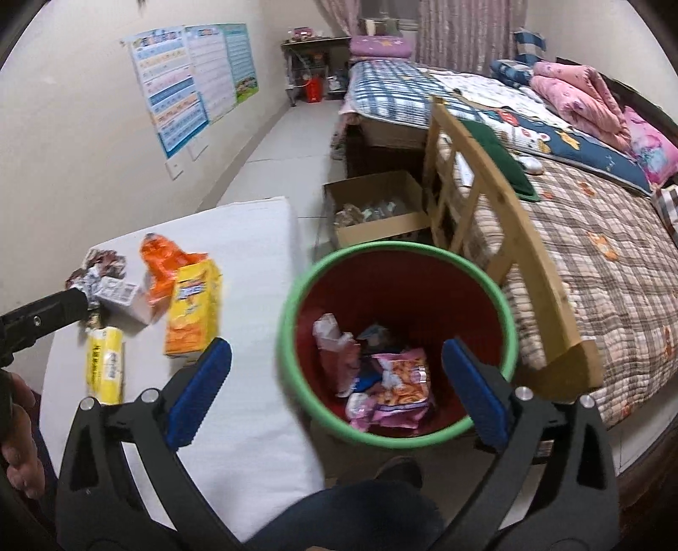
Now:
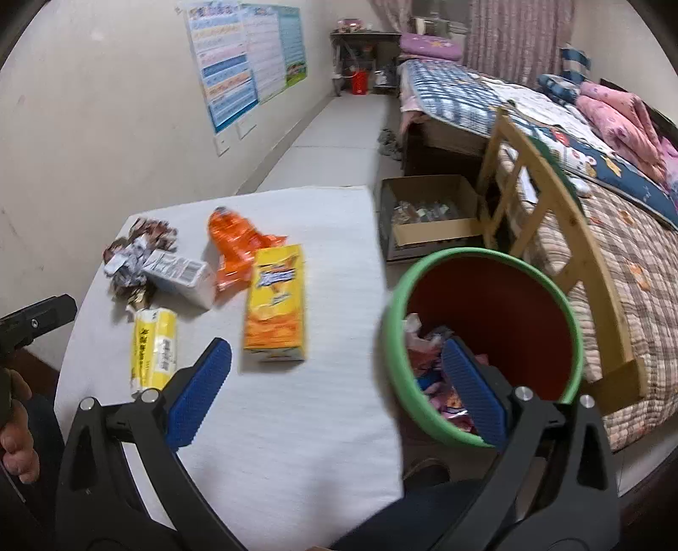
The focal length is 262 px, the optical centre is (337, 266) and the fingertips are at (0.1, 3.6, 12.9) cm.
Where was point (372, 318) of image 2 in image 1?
[276, 321]
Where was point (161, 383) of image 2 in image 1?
[109, 389]
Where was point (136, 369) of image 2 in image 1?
[90, 378]
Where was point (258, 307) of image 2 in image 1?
[176, 317]
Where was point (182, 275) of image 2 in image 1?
[121, 296]
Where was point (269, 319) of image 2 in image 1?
[183, 328]
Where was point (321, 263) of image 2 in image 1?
[234, 275]
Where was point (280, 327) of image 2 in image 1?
[189, 333]
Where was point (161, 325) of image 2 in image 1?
[109, 341]
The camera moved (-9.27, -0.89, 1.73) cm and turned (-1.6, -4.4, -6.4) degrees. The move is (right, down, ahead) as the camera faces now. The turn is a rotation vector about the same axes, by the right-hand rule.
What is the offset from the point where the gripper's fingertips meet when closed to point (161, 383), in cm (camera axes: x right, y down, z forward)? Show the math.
Same point in image 1: (109, 389)
Lens distortion: too large to triangulate
Depth ≈ 20.6 cm
Right of the camera ≈ -18.3 cm
Down from the camera ≈ 12.2 cm
From the fingertips = (right, down, depth) - fingertips = (-18.3, 12.2, 20.6) - (0.1, 3.6, 12.9) = (-18.4, 8.6, 7.7) cm
Between the fingers? no
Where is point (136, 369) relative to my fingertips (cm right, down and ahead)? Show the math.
Same point in image 1: (90, 378)
Lens distortion: too large to triangulate
Depth ≈ 19.2 cm
Right of the camera ≈ -20.5 cm
Down from the camera ≈ 10.5 cm
From the fingertips = (right, down, depth) - fingertips = (-20.5, 10.5, 19.2) - (0.1, 3.6, 12.9) = (-20.6, 6.9, 6.3) cm
Between the fingers? no
